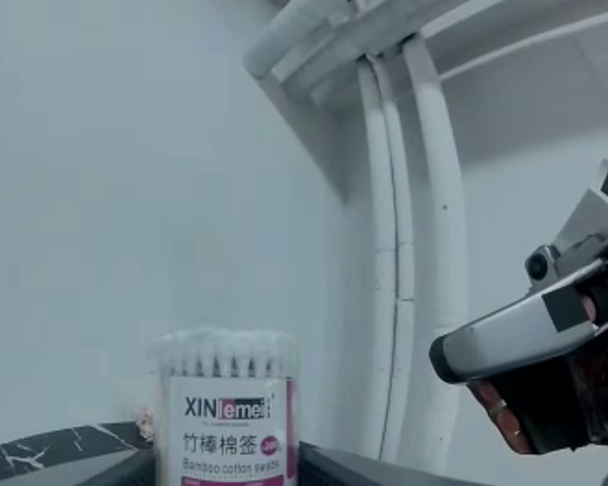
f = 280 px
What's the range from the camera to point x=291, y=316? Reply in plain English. Point x=291, y=316 appears at a camera distance of 40.7 inches.
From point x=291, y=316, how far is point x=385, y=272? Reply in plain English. distance from point x=291, y=316 to point x=385, y=272 is roughly 14.6 inches
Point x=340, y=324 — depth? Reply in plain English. From the look of it, point x=340, y=324 is 49.1 inches from the camera.
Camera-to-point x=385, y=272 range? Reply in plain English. The camera sees point x=385, y=272 at a depth of 37.5 inches.
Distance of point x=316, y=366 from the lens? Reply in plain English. The depth at point x=316, y=366 is 42.5 inches.
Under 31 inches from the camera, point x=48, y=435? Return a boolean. true
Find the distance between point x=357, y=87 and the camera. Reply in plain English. Point x=357, y=87 sits 57.3 inches from the camera.
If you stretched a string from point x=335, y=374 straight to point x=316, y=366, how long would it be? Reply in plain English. The distance separating point x=335, y=374 and point x=316, y=366 is roughly 5.4 inches.
